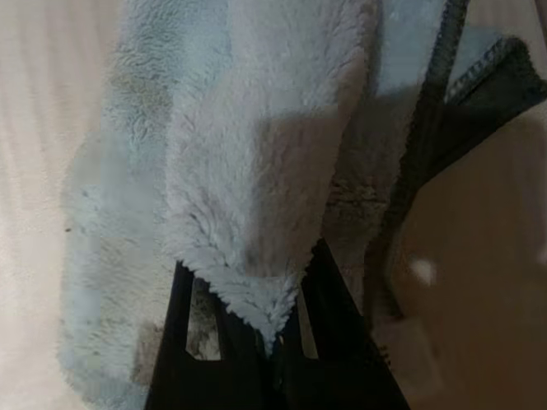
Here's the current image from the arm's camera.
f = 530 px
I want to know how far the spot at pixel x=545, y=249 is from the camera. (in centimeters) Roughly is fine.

20 centimeters

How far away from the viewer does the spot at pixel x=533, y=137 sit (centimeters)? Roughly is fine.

19 centimeters

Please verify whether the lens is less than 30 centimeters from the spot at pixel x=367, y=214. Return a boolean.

True

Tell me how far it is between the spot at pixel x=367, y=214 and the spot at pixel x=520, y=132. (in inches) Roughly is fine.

4 inches

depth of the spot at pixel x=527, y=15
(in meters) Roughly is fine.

0.19 meters

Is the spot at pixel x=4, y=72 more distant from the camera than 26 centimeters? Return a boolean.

False

